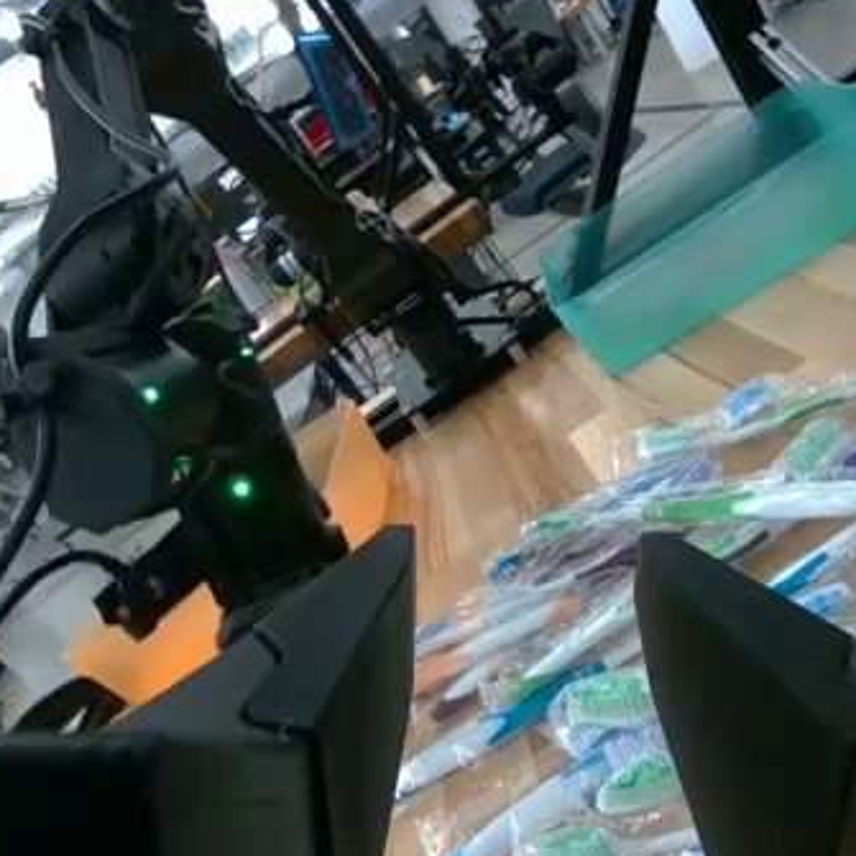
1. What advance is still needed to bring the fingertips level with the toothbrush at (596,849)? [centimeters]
11.7 centimeters
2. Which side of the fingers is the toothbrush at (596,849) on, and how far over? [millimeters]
right: 34 millimeters
